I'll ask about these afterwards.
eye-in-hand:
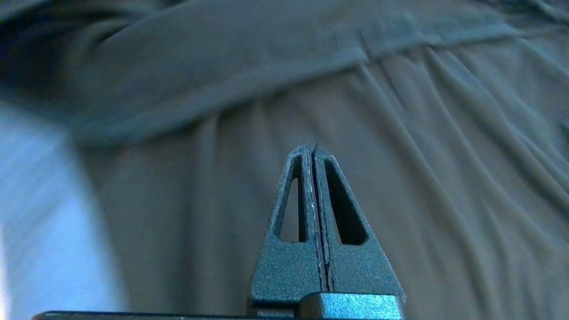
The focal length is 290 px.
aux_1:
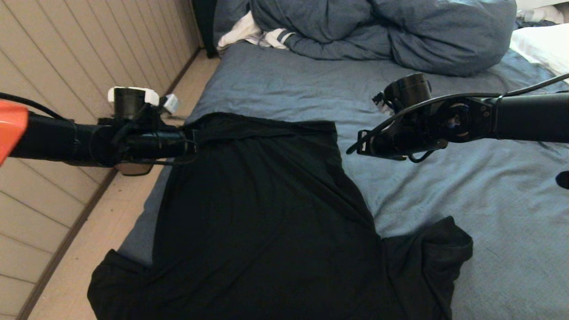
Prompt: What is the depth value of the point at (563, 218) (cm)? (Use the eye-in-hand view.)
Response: The point at (563, 218) sits about 22.0 centimetres away.

